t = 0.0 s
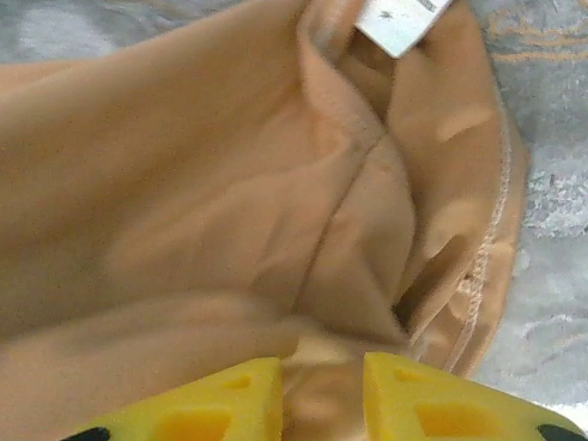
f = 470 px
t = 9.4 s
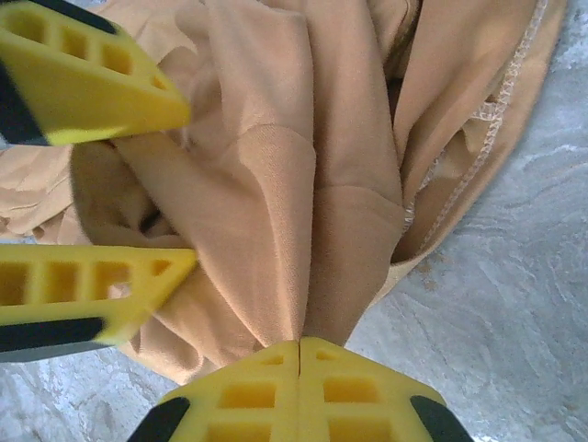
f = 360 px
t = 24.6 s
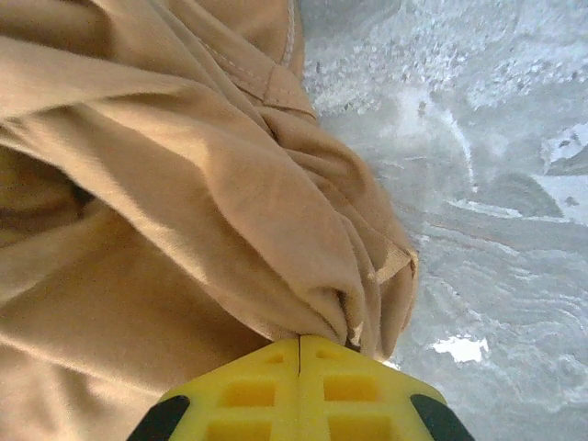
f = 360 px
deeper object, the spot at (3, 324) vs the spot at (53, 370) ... The spot at (53, 370).
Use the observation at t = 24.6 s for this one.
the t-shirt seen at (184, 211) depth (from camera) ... 8.4 cm.
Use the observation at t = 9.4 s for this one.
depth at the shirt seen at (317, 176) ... 11.3 cm.
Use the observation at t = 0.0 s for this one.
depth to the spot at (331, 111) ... 14.1 cm.
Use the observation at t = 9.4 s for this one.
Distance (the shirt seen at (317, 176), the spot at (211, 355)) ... 6.4 cm.
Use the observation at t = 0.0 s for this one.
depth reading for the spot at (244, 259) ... 13.4 cm.
